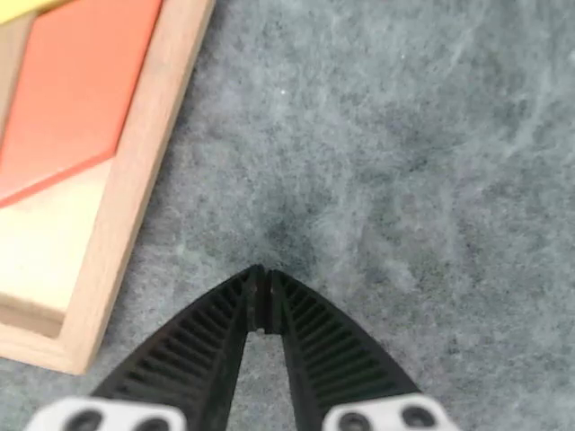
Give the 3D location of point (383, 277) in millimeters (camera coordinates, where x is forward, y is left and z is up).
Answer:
(126, -27, -19)

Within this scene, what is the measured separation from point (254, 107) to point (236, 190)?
0.080 feet

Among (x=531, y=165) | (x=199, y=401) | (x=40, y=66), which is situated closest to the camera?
(x=199, y=401)

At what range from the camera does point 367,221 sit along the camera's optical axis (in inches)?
4.82

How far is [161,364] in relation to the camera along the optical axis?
0.084 metres

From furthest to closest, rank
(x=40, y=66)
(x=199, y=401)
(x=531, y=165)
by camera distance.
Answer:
(x=531, y=165) > (x=40, y=66) > (x=199, y=401)

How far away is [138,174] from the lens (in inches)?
4.27

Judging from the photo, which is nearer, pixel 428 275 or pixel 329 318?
pixel 329 318

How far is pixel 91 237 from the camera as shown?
111 mm

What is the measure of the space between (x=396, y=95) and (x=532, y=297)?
0.079 metres

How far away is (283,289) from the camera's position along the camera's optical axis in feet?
0.370

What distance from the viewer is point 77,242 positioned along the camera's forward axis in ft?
0.382

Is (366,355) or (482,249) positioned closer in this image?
(366,355)

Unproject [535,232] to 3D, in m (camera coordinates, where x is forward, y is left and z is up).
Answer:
(0.127, -0.075, -0.005)

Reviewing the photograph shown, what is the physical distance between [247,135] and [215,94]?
0.014m

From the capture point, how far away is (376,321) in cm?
12.9

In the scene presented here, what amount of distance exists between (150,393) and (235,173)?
6.2 cm

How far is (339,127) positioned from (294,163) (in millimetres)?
16

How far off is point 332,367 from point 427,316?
0.055 meters

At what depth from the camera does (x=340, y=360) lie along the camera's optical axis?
88 millimetres

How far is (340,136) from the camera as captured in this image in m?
0.117

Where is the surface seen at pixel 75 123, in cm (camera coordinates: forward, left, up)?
(10.3, 5.6, 2.4)

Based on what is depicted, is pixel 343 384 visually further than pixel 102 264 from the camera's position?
No
